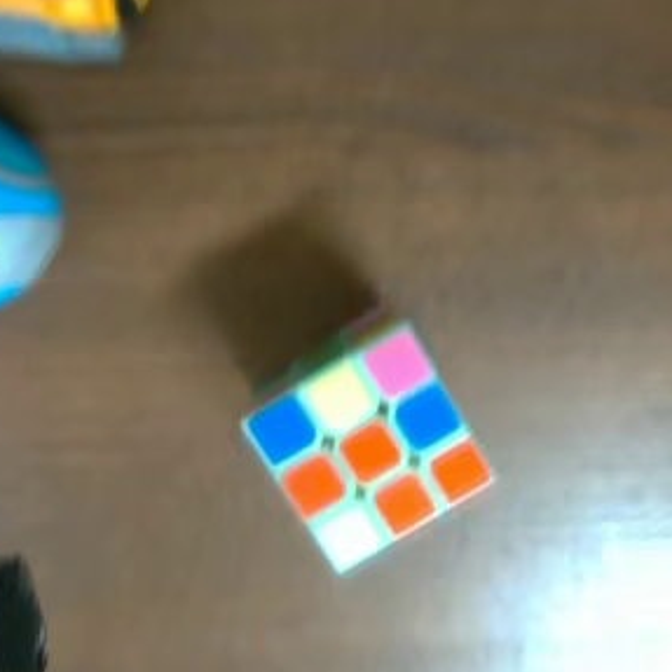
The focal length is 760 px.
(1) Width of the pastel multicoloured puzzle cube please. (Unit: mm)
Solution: approximately 54 millimetres
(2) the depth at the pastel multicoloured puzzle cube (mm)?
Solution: approximately 215 millimetres
